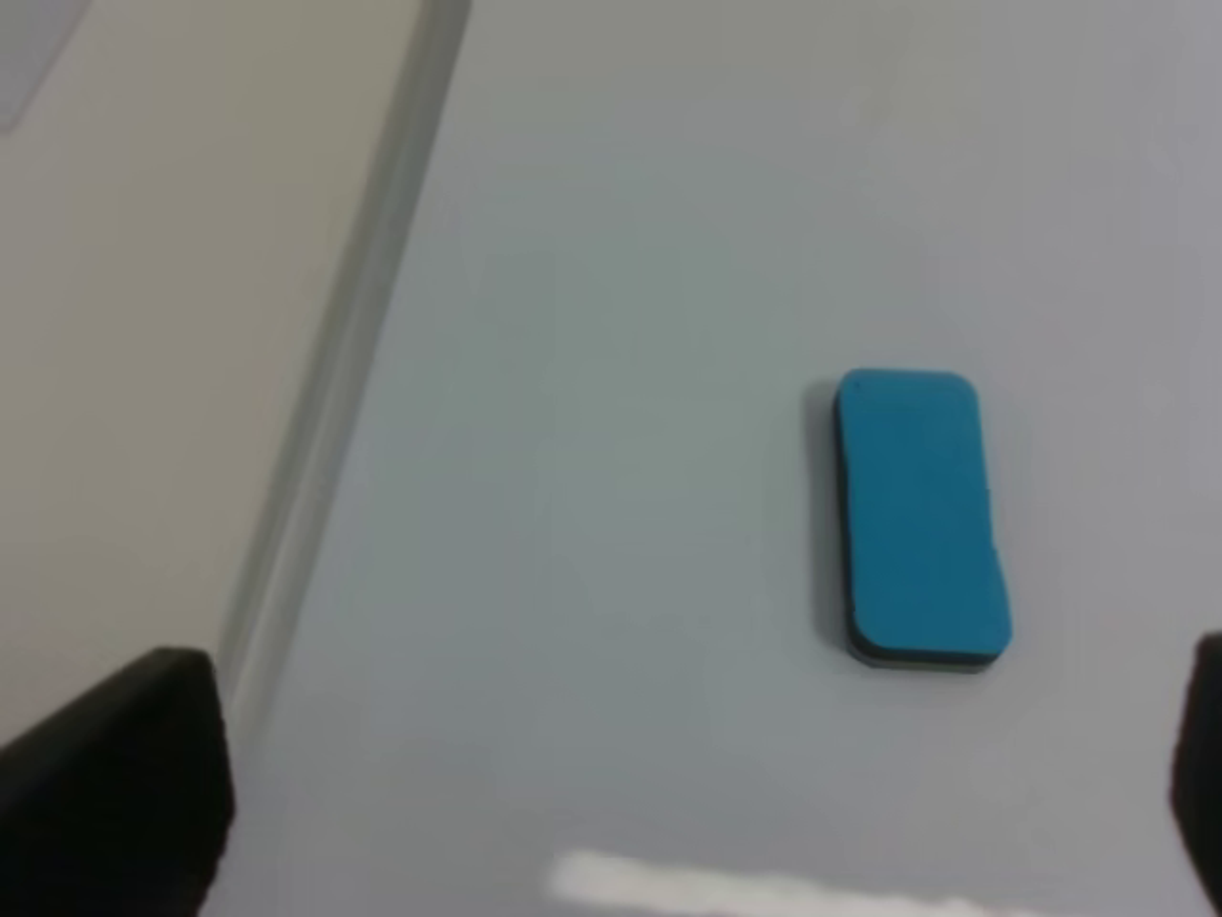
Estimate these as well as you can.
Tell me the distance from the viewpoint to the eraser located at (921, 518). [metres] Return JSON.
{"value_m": 0.372}
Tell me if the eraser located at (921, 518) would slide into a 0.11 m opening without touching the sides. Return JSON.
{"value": true}
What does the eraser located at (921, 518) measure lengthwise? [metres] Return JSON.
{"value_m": 0.103}
